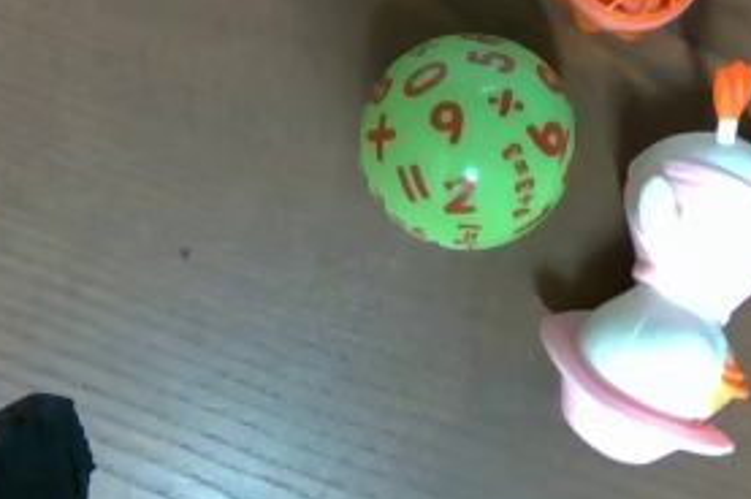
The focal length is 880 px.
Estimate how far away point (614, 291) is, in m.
0.307
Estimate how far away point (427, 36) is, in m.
0.311
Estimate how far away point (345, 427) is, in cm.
29.1
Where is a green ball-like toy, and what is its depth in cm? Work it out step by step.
Location: (467, 117)
Edge pixels: (361, 142), (573, 142)
Span in the image = 573 - 361 = 212 px
Actual span: about 6.1 cm
Distance = focal length * actual span / span in the image = 880 * 6.1 / 212 = 25.3 cm
